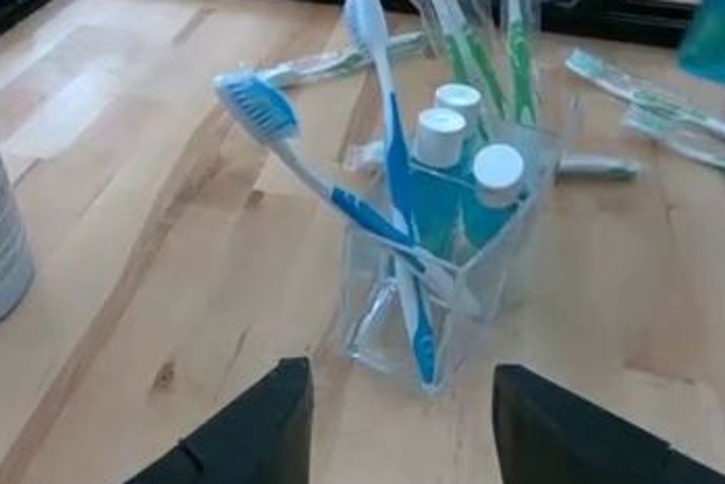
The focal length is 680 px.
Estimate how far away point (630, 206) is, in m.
0.435
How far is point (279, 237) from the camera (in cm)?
39.3
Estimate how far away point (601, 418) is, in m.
0.084
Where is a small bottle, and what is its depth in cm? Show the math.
Location: (499, 165)
Endpoints: (483, 247), (504, 146)
Span in the image = sqrt((504 - 483)^2 + (247 - 146)^2) = 103 px
Physical span ≈ 4.7 cm
Distance from the camera = focal length * physical span / span in the image = 680 * 4.7 / 103 = 31.0 cm
